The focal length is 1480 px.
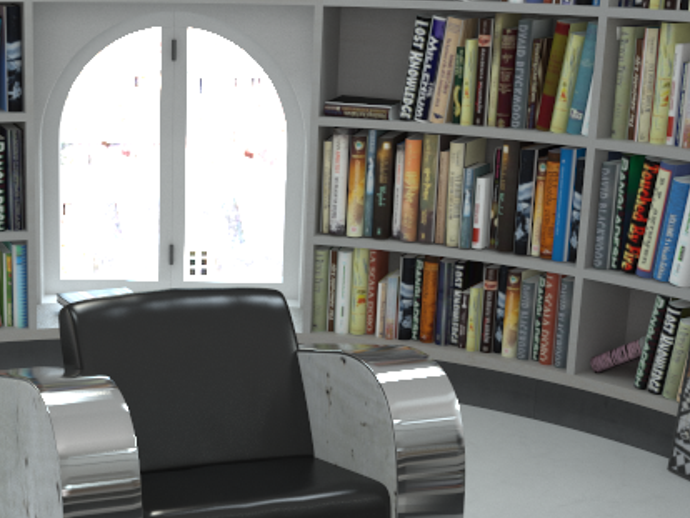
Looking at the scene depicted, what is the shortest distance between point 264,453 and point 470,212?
70.7 inches

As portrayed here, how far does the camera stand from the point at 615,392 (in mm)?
4579

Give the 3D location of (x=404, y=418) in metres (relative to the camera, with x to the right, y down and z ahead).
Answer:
(0.11, 0.31, 2.88)

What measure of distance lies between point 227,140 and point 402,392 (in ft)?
92.5

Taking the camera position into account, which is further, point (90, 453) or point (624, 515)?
point (624, 515)

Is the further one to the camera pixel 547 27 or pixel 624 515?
pixel 547 27

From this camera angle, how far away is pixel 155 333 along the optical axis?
125 inches

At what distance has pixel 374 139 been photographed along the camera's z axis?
4871 millimetres

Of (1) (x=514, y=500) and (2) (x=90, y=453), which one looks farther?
(1) (x=514, y=500)

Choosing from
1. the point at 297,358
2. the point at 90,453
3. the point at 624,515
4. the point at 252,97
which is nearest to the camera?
the point at 90,453

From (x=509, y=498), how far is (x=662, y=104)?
1.24m

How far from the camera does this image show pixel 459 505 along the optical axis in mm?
2931

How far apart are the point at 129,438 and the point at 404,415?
557 mm

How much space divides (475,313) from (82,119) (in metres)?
25.4

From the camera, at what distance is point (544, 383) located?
15.5 feet

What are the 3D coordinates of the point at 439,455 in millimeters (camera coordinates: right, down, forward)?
(182, 384, 2901)

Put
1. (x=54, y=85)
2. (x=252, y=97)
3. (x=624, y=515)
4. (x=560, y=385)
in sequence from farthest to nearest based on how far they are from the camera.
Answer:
(x=252, y=97) → (x=54, y=85) → (x=560, y=385) → (x=624, y=515)

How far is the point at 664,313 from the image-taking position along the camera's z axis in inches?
176

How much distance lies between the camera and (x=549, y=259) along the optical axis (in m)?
4.72

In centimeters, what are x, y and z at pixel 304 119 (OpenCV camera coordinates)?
(-15, -49, 522)

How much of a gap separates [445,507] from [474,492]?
122 centimetres

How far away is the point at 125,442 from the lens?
2.64 m

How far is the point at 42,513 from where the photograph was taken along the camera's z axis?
2722 millimetres
